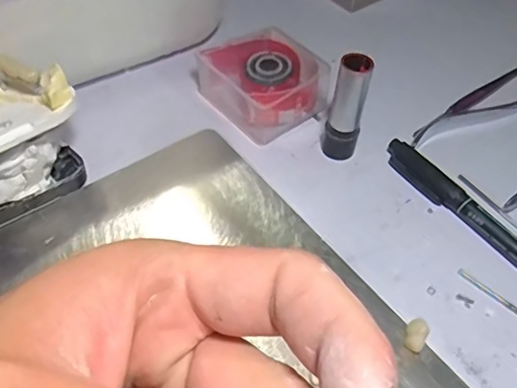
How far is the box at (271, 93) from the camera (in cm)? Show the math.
Edge pixels: (214, 107), (310, 50)
Real span ≈ 6.5 cm
Apparent span = √((310 − 214)² + (107 − 50)²) = 112 px
Focal length ≈ 520 px
Depth = focal length × real span ÷ apparent span = 520 × 6.5 ÷ 112 = 30.2 cm
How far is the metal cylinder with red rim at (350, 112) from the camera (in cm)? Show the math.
Edge pixels: (360, 53), (332, 158)
Real span ≈ 5.7 cm
Apparent span = √((360 − 332)² + (158 − 53)²) = 109 px
Depth = focal length × real span ÷ apparent span = 520 × 5.7 ÷ 109 = 27.2 cm
